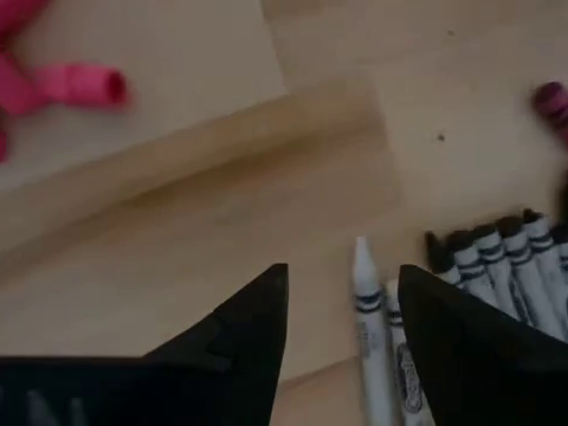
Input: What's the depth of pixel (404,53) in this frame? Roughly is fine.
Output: 116 mm
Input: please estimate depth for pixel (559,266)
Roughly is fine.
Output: 127 mm
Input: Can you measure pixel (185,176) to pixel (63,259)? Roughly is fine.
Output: 46 mm
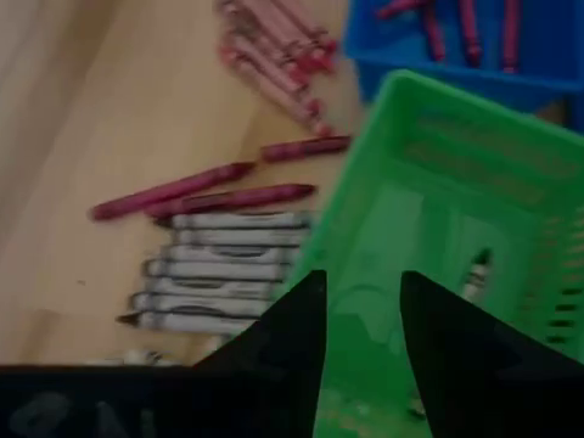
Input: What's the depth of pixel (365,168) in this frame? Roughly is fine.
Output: 178 mm
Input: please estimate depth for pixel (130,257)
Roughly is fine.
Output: 219 mm
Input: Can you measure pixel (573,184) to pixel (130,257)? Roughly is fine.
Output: 225 mm
